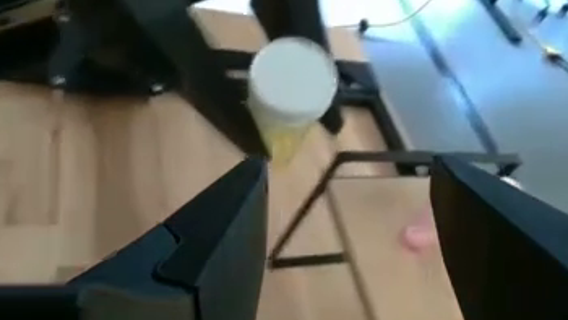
> How much distance separates the camera from the white cap?
165 mm.
> Is the white cap small enough across to fit a 10 mm opening?
No.
